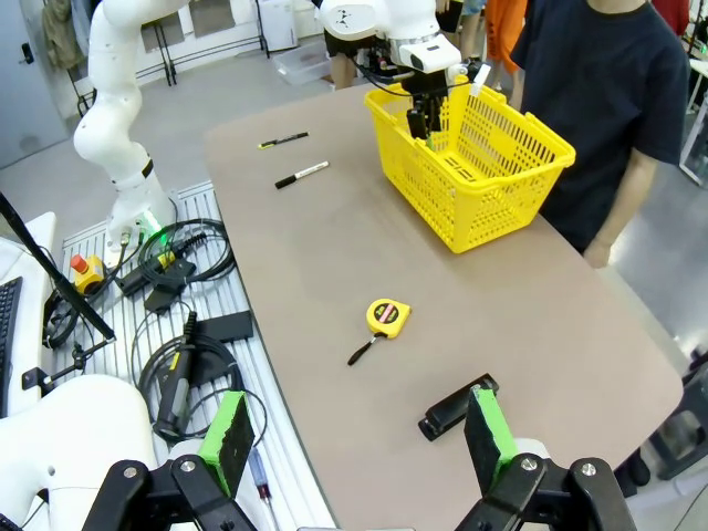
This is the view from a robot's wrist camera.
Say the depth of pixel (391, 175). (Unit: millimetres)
Its depth is about 818mm.
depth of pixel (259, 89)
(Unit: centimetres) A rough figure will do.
320cm or so.
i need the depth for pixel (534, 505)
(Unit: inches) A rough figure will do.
Pixel (534, 505) sits about 3in away.
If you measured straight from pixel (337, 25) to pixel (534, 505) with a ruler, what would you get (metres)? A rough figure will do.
~0.62m
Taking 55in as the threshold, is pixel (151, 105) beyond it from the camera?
yes
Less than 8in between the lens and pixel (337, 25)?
no
